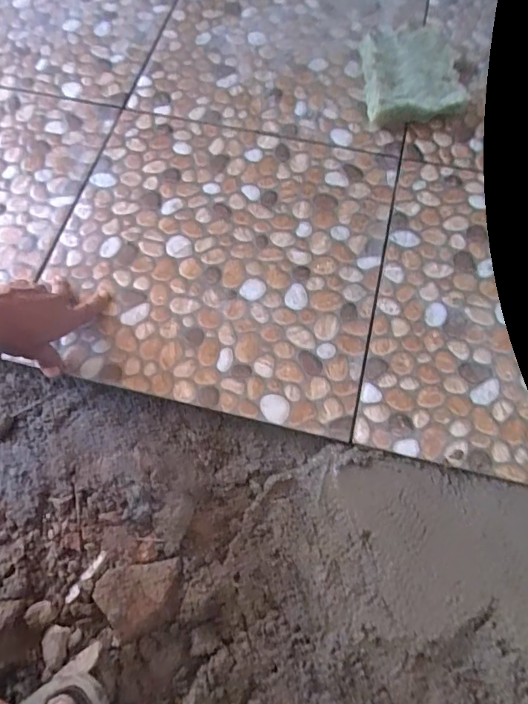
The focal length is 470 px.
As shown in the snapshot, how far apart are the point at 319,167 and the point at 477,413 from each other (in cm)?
37.4

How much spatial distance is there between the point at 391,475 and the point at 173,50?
695mm

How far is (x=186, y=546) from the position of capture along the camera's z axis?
489 mm

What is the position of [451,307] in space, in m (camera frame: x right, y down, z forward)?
(0.221, -0.052, 0.549)

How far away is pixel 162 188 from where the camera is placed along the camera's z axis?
606 millimetres

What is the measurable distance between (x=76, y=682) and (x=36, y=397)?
0.285 meters

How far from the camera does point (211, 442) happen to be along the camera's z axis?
51.5 cm

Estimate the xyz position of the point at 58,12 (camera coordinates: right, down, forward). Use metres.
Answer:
(-0.329, -0.544, 0.746)

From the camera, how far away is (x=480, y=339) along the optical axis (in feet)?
1.749

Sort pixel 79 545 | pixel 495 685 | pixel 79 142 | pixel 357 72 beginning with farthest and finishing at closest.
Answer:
pixel 357 72 > pixel 79 142 > pixel 79 545 > pixel 495 685

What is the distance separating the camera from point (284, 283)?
1.836ft

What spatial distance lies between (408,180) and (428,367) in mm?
268

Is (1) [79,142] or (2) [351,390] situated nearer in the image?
(2) [351,390]

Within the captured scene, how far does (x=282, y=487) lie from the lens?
49.3cm

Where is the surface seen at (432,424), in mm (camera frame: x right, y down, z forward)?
(180, 77, 495)

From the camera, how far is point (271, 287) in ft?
1.829

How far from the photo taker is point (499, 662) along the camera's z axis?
1.365ft

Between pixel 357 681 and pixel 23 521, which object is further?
pixel 23 521

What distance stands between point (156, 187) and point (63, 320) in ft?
0.763

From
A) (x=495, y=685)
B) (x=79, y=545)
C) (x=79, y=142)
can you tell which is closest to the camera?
(x=495, y=685)

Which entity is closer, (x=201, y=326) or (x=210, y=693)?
(x=210, y=693)

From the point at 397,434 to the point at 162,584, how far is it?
28.6cm

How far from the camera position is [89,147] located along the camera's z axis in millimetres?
634
